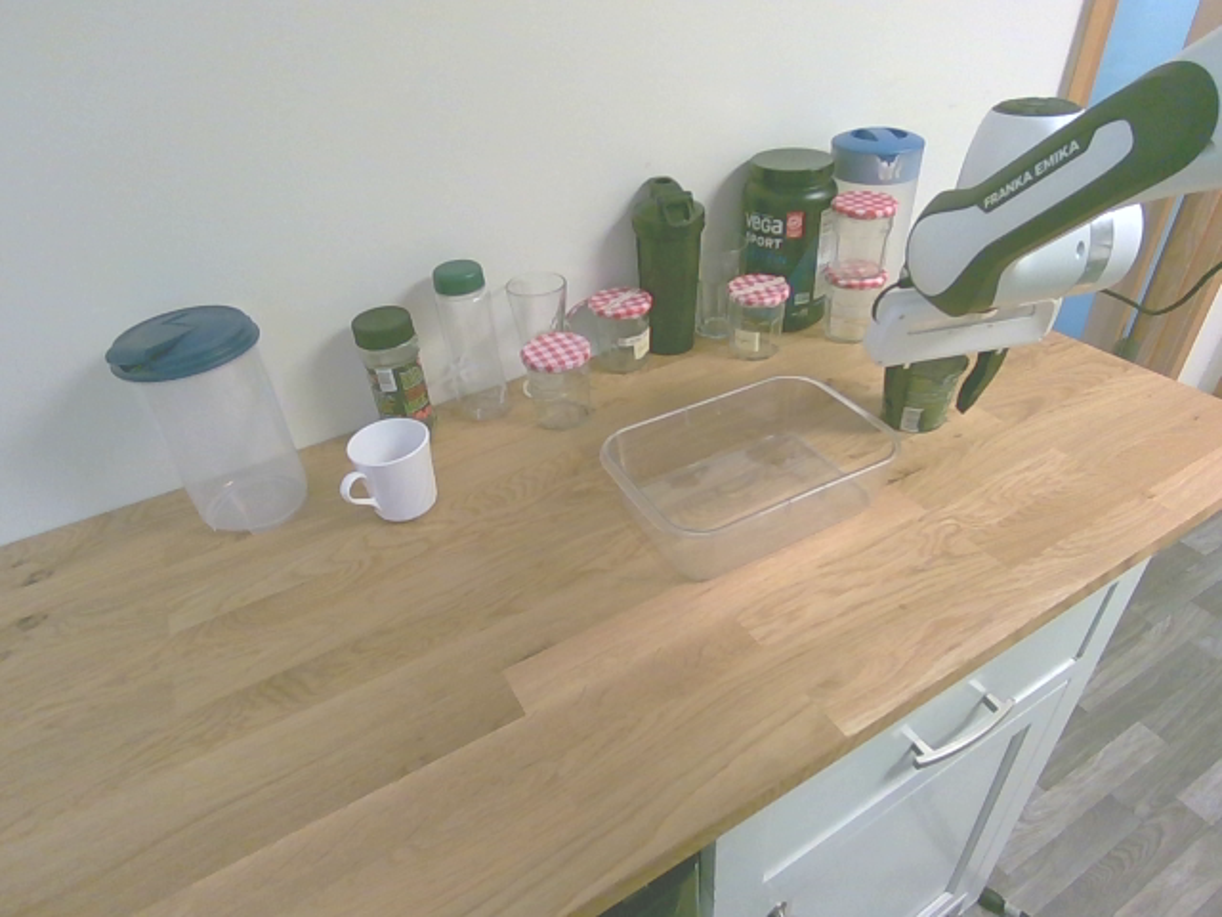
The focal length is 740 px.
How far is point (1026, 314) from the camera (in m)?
0.763
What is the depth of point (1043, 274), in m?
0.573
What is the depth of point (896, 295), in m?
0.731
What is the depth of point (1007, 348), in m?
0.799
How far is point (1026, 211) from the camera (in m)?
0.503
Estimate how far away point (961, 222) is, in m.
0.556
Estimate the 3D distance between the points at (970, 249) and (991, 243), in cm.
2.0
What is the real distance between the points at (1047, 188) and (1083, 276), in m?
0.134
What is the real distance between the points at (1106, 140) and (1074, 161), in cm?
2.2
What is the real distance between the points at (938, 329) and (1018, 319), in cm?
8.8
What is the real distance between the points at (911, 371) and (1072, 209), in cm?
33.4
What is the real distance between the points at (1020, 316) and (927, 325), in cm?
10.2
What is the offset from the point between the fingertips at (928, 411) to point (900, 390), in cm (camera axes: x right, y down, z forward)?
-5.2, -2.0, -4.8
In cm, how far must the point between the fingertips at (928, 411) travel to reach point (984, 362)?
8.3
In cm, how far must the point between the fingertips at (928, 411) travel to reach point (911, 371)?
9.0
